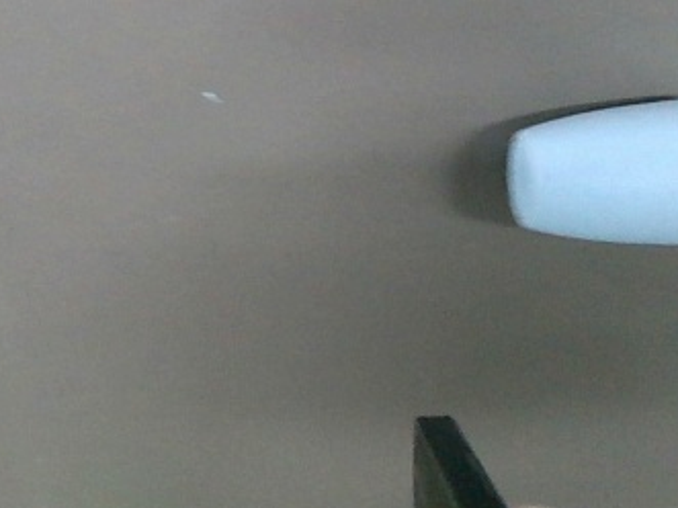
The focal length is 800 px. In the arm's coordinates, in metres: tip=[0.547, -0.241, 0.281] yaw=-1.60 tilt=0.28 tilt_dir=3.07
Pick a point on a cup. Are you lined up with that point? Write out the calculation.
Cup: at (664, 171)
Spot straight below the gripper: (222, 91)
Gap right in the picture ≈ 0.213 m
Gap up in the picture ≈ -0.023 m
Picture right, in the arm's axes = (cos(yaw), sin(yaw)) = (cos(-1.60), sin(-1.60)) = (-0.029, -1.000)
Picture up, in the arm's axes = (-sin(yaw), cos(yaw)) = (1.000, -0.029)
Move = gap right · picture right + gap up · picture up = 0.213 · (-0.029, -1.000) + (-0.023) · (1.000, -0.029) = (-0.029, -0.212) m
Goal = tip + move = (0.547, -0.241) + (-0.029, -0.212) = (0.518, -0.453) m
Length of the move = √((-0.029)² + (-0.212)²) = 0.214 m
Lined up (within 0.02 m)? 0.214 ≥ 0.02, so no
